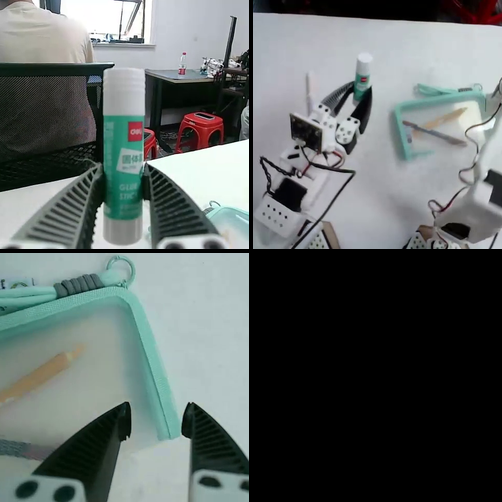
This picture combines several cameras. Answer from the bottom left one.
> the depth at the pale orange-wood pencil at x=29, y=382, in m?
0.194 m
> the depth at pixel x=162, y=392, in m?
0.194 m
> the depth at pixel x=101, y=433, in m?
0.109 m
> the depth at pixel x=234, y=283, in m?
0.196 m
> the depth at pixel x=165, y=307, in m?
0.194 m
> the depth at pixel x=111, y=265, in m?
0.187 m
